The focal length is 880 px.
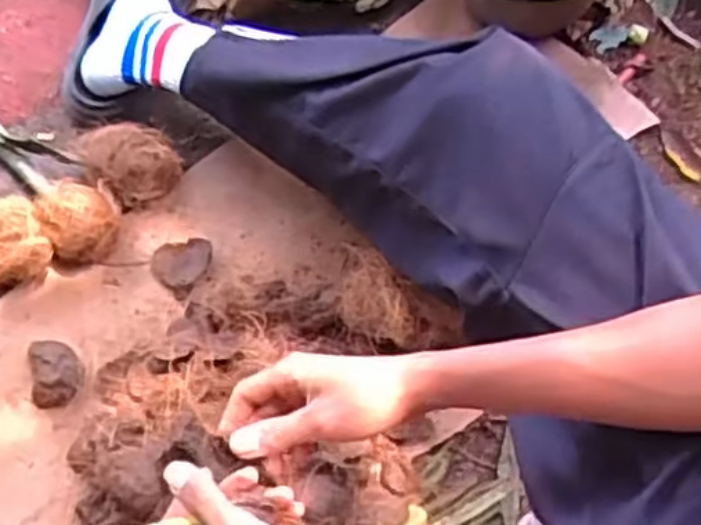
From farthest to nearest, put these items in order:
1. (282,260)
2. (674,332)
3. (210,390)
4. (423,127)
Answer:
(282,260), (210,390), (423,127), (674,332)

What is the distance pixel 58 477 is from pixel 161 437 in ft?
0.320

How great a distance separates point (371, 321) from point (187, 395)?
0.178 meters

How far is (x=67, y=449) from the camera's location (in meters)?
0.802

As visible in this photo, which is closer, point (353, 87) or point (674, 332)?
point (674, 332)

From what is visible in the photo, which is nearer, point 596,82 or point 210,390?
point 210,390

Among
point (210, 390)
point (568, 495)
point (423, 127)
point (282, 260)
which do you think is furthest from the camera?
point (282, 260)

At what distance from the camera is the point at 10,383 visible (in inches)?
32.06

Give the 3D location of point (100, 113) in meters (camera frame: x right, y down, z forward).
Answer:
(-0.267, -0.158, 0.919)

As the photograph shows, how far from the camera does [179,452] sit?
2.449ft

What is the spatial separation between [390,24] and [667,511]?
677 mm

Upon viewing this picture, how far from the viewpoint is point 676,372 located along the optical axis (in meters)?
0.517

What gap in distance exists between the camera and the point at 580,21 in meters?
0.972

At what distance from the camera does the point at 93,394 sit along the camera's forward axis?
0.817 metres

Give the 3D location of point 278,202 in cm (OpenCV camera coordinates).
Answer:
(-7.6, -6.4, 91.9)

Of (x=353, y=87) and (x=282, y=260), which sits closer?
(x=353, y=87)

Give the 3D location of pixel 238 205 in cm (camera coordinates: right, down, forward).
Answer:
(-11.7, -6.1, 91.5)

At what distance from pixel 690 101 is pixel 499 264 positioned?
0.416 m

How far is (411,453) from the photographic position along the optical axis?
0.827 m

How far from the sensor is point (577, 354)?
54.8 cm

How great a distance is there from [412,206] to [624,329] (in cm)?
23.7

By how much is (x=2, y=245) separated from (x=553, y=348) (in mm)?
522

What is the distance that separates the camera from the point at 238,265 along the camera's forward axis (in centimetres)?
88.9
